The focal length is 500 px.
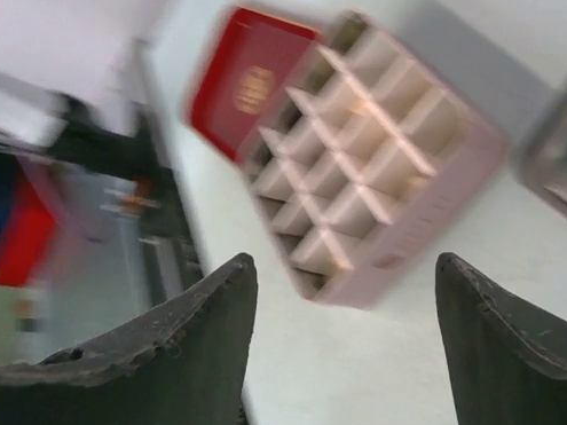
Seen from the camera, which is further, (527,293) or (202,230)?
(202,230)

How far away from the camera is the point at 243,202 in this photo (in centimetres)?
56.5

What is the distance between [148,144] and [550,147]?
59.9cm

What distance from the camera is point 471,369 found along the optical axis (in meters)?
0.105

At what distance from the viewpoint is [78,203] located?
982 mm

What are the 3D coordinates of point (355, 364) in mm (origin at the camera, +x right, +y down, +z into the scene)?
(59, 122, 395)

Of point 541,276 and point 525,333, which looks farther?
point 541,276

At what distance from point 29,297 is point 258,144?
0.835 m

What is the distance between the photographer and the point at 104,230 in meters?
0.855

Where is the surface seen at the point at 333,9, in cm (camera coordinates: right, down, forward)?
(5.4, -21.3, 51.0)

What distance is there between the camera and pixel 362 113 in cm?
37.5

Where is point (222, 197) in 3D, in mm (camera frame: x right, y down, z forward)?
(-70, -18, 602)

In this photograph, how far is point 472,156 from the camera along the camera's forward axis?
0.311 meters

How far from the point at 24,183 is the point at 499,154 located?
3.243ft

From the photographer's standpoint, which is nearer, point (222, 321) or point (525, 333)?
point (525, 333)

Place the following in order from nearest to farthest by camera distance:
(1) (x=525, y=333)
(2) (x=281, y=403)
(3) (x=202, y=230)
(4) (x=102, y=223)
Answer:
1. (1) (x=525, y=333)
2. (2) (x=281, y=403)
3. (3) (x=202, y=230)
4. (4) (x=102, y=223)

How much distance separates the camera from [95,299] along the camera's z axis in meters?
0.825

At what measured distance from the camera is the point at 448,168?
0.310m

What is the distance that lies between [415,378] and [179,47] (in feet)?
2.091

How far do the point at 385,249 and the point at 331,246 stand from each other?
42 mm

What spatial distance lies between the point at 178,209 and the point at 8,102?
23.2 cm

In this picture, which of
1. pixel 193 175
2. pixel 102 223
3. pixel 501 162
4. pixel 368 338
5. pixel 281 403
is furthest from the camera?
pixel 102 223

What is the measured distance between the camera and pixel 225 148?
24.15 inches
